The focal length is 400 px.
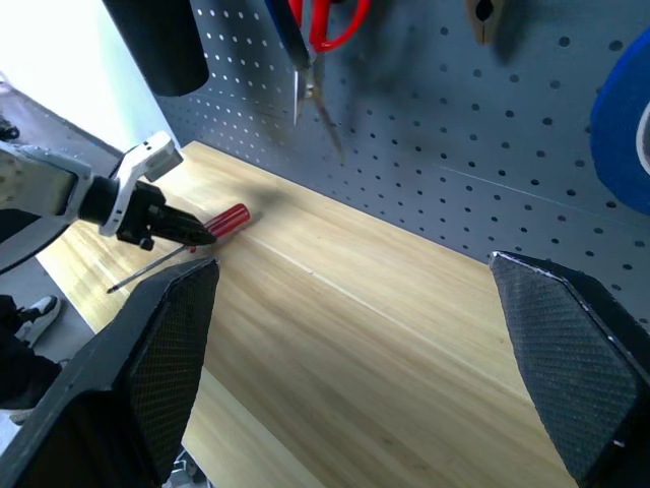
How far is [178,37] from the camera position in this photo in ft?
1.204

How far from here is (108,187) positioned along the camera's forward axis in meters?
0.385

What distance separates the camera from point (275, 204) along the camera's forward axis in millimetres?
517

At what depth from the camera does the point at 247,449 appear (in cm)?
31.7

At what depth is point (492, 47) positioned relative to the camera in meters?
0.245

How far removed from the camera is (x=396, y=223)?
45.8 centimetres

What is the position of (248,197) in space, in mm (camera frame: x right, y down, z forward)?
(-94, -60, 541)

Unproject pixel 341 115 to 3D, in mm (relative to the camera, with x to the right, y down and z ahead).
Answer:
(24, -127, 402)

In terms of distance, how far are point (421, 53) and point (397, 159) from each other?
11.9 cm

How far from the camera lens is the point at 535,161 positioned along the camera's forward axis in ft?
0.932

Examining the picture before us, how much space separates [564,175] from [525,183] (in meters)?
0.032

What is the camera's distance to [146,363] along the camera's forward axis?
0.062 metres

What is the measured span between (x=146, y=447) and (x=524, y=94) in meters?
0.278

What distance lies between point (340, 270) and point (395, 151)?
0.130 meters

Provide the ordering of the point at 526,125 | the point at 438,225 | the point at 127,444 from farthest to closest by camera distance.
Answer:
the point at 438,225 → the point at 526,125 → the point at 127,444

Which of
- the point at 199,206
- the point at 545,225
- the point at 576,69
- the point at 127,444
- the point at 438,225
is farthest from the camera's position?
the point at 199,206

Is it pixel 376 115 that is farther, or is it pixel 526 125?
pixel 376 115

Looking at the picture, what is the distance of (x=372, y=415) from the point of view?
0.311 metres

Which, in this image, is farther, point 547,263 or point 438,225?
point 438,225

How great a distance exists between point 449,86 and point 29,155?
0.348 m

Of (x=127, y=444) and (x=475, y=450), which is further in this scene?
(x=475, y=450)

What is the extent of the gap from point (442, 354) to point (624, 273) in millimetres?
150

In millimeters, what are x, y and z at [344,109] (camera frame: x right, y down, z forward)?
(26, -130, 391)
